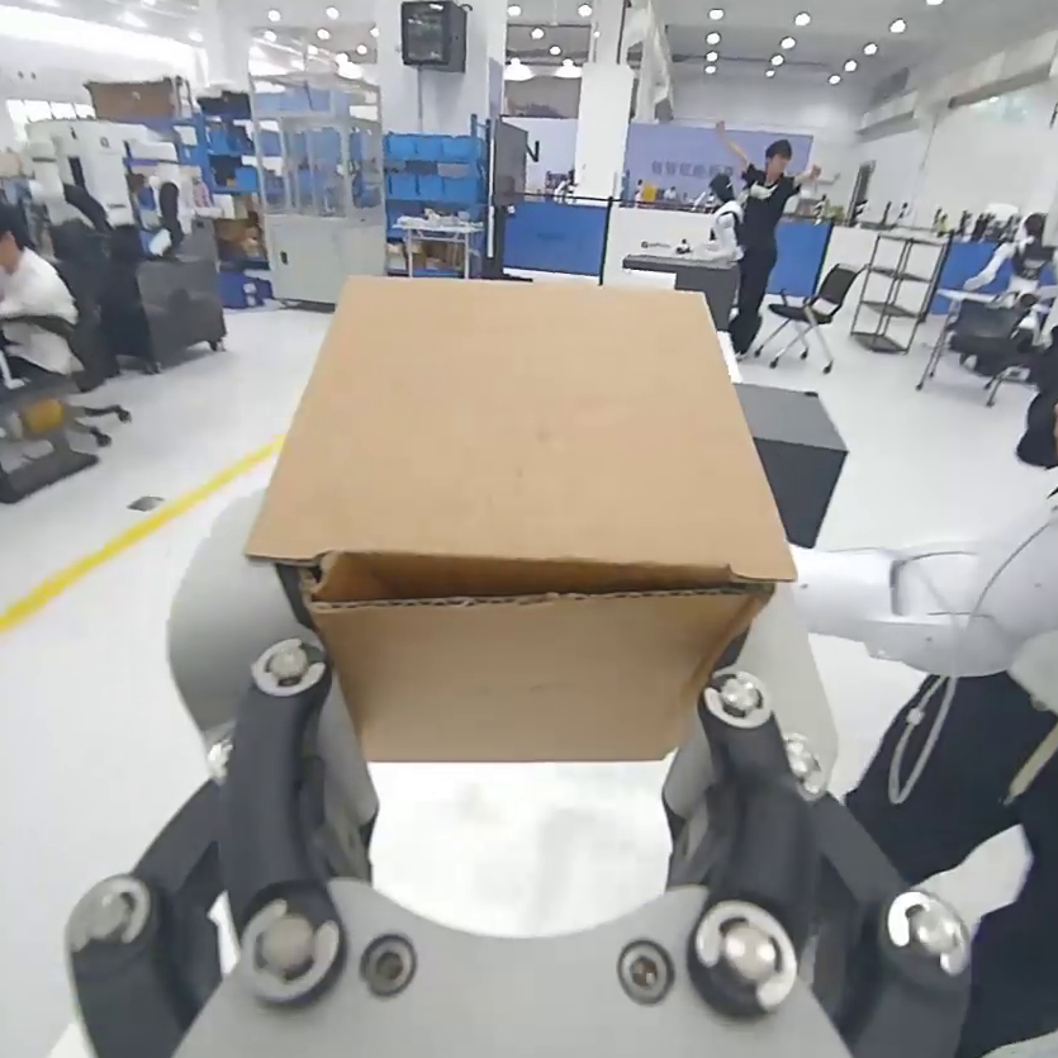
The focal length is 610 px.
The span of the carton from edge to edge is 85 mm.
The image puts the carton at a depth of 107 mm.
